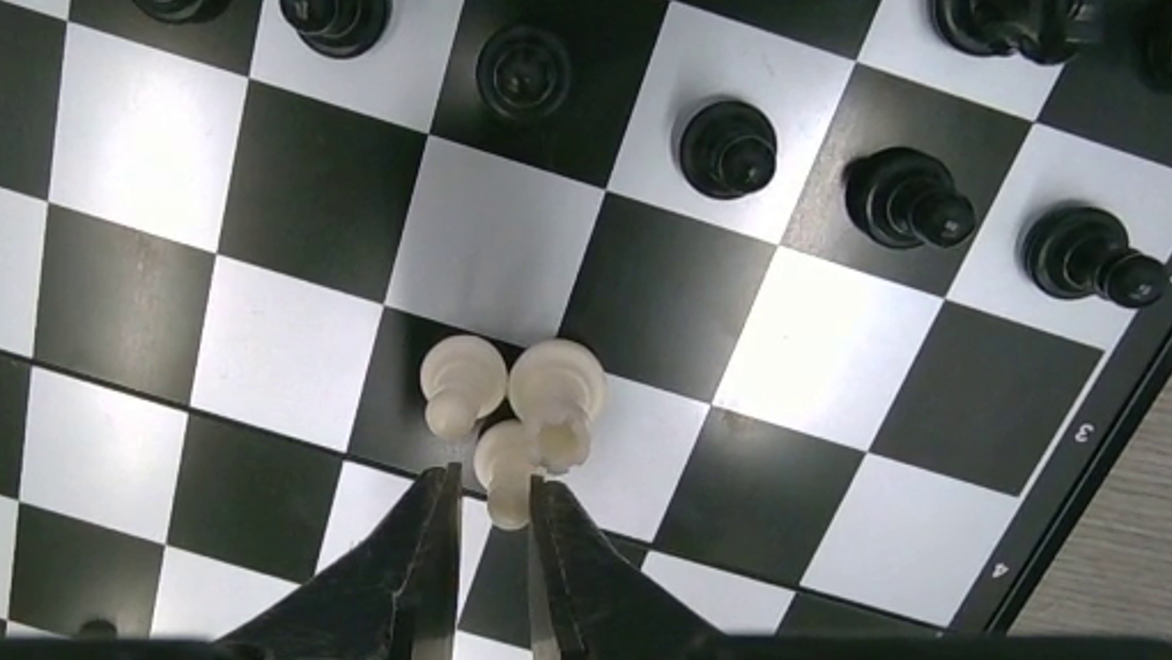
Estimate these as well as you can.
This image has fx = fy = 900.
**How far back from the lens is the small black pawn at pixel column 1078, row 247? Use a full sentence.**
The small black pawn at pixel column 1078, row 247 is at a depth of 5.7 inches.

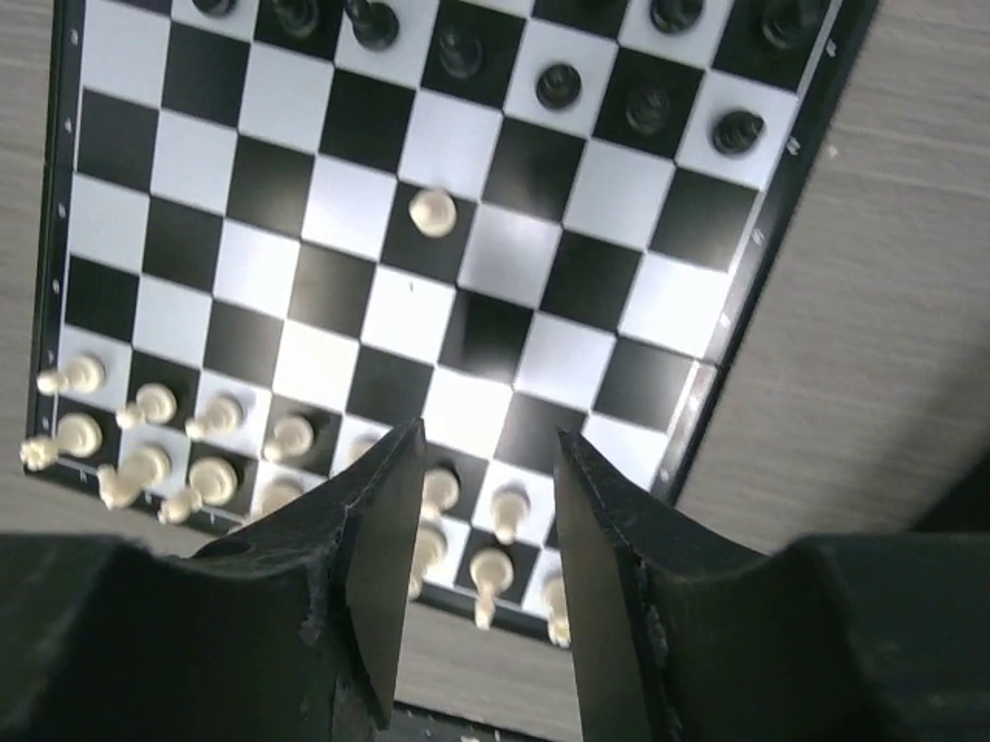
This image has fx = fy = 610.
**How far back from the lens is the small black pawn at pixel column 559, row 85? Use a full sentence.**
The small black pawn at pixel column 559, row 85 is at a depth of 7.6 inches.

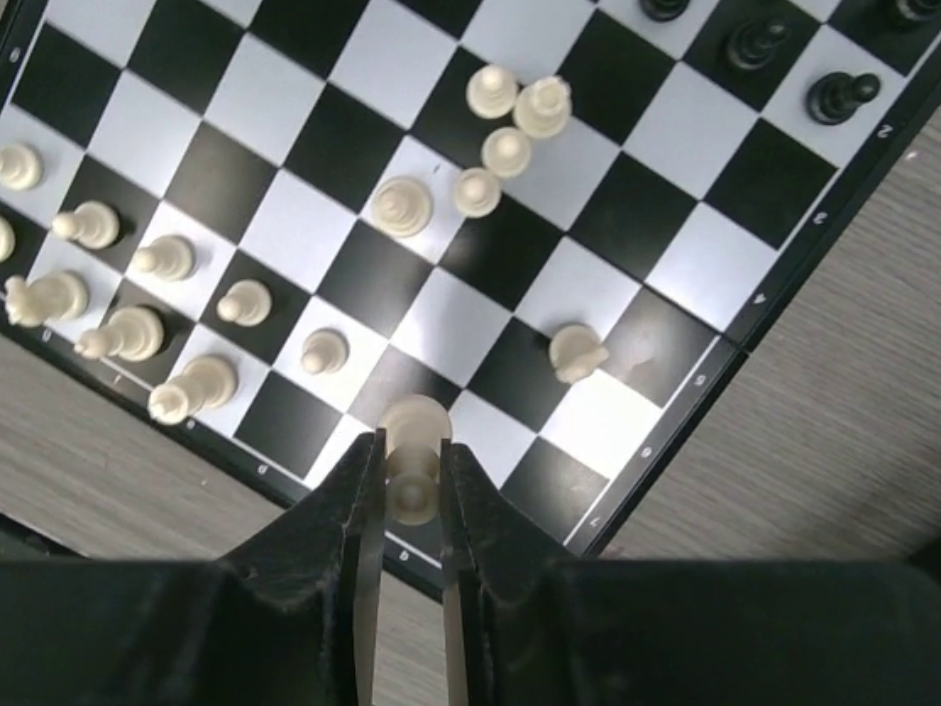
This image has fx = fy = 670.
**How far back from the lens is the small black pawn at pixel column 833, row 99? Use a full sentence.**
The small black pawn at pixel column 833, row 99 is at a depth of 7.8 inches.

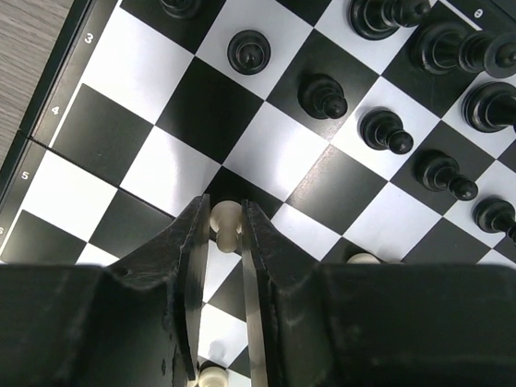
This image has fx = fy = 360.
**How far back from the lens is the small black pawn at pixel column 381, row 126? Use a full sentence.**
The small black pawn at pixel column 381, row 126 is at a depth of 5.3 inches.

